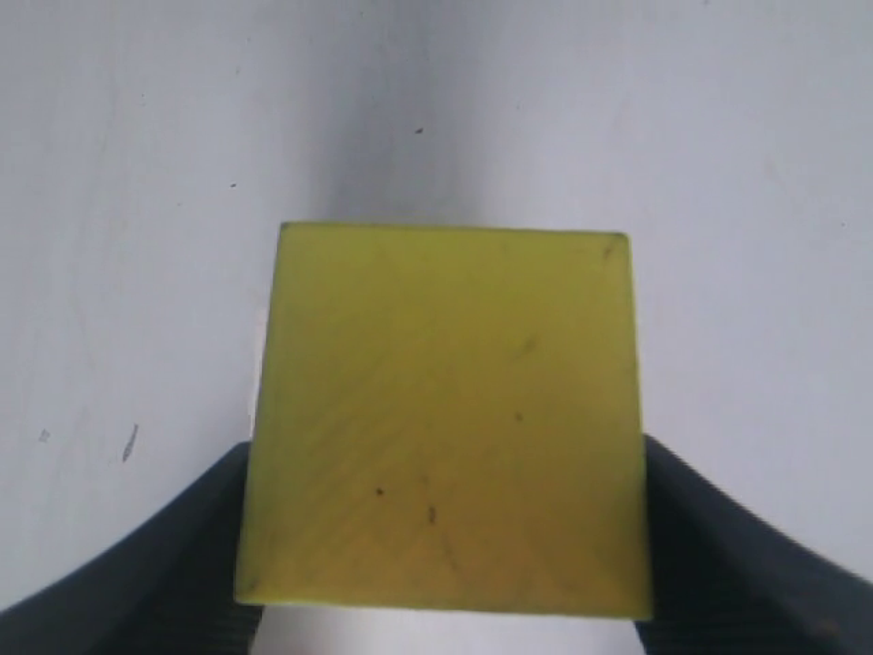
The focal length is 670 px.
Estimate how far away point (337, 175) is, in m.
0.29
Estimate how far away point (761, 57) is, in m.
0.31
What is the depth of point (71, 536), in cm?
24.7
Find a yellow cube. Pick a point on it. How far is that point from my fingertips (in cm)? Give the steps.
Where the fingertips would meet: at (443, 489), depth ≈ 12.0 cm
Yellow cube: at (446, 449), depth ≈ 9.9 cm
Ahead = object depth - fingertip depth = 9.9 - 12.0 = -2.1 cm
Right of the fingertips ≈ 0.0 cm
Down from the fingertips ≈ -1.2 cm
Distance = √(ahead² + right² + down²) = √((-2.1)² + 0.0² + (-1.2)²) = 2.4 cm
